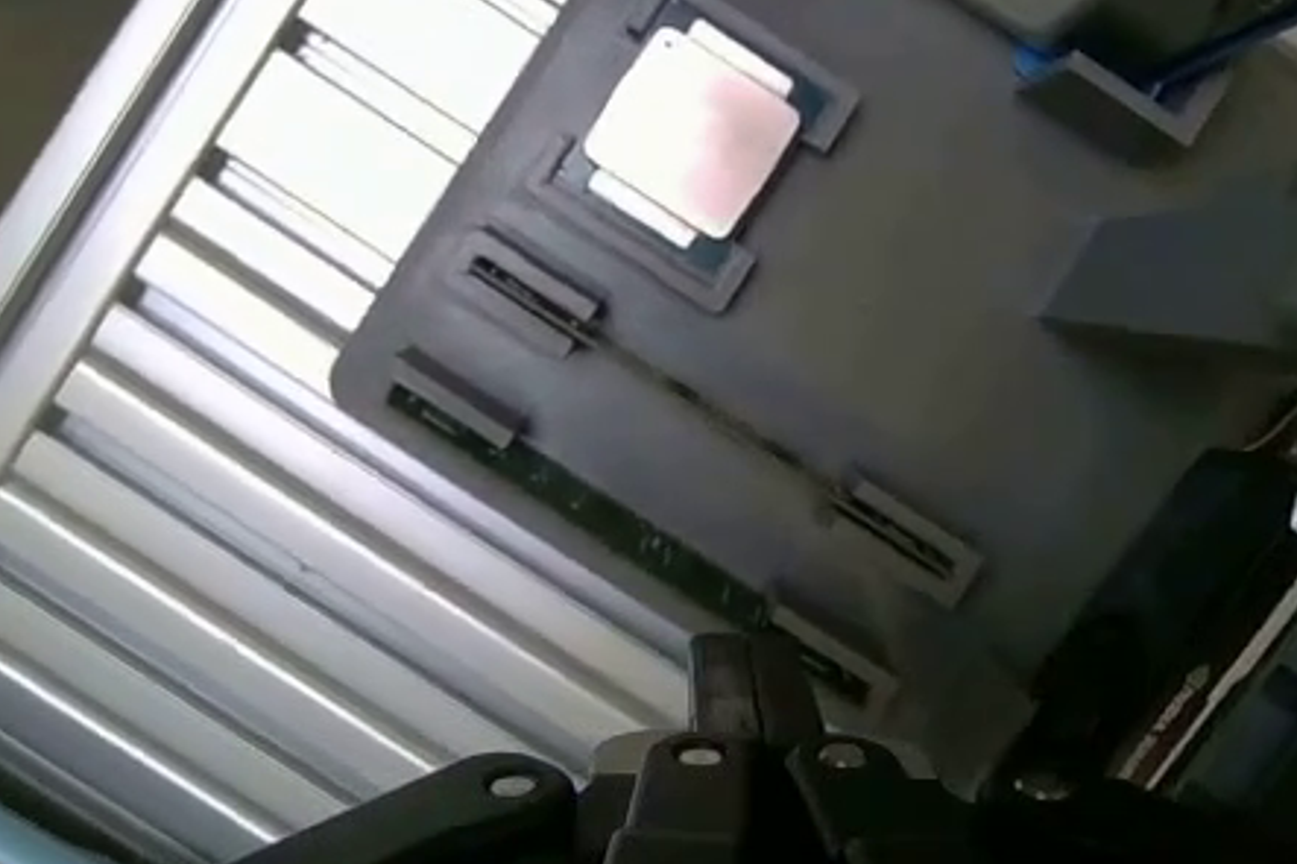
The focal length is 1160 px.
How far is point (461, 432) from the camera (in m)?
0.273
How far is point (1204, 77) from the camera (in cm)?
25.5
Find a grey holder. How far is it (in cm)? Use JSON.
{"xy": [955, 311], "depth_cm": 29.2}
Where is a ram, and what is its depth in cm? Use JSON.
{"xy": [636, 522], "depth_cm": 29.1}
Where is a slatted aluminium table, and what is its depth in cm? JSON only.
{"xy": [308, 191], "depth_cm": 29.9}
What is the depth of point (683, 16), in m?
0.280
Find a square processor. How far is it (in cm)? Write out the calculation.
Position in the image: (695, 139)
Edge pixels: (649, 200), (746, 50)
Apparent size = √((746 − 649)² + (200 − 50)²) = 179 px
Physical size ≈ 4.3 cm
Distance from the camera = focal length × physical size ÷ apparent size = 1160 × 4.3 ÷ 179 = 27.9 cm
